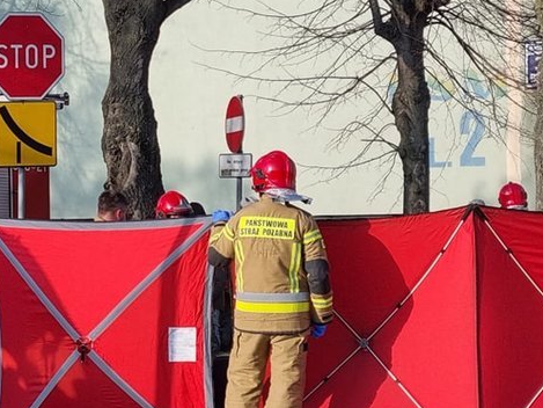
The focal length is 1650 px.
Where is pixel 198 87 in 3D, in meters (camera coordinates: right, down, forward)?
(-1.44, -2.30, 32.69)

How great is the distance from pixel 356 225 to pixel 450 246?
66 cm

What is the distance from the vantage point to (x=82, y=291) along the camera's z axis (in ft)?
36.1

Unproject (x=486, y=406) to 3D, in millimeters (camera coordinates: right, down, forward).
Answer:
(1373, 1287, 10492)

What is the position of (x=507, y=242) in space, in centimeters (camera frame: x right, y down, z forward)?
(152, 25, 1065)

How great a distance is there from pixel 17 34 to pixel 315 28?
1367 cm

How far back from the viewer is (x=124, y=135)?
16854 mm

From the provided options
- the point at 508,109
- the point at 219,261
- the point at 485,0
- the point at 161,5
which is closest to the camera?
the point at 219,261

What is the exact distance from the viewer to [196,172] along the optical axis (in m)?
32.9

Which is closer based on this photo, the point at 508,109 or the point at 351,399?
the point at 351,399

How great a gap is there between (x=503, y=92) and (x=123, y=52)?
10497 mm

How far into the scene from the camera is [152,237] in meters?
10.9

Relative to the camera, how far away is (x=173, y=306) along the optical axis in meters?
10.9

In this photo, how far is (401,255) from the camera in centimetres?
1071

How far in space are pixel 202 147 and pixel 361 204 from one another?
402cm

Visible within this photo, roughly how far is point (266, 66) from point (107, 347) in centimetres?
2082

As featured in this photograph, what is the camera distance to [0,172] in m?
19.3

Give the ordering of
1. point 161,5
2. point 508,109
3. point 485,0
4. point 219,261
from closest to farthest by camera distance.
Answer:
point 219,261, point 161,5, point 485,0, point 508,109

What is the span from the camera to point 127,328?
1093 cm

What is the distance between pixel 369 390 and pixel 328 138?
1996 centimetres

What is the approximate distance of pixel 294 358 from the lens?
33.7 ft

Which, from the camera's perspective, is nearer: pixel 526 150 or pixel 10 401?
pixel 10 401
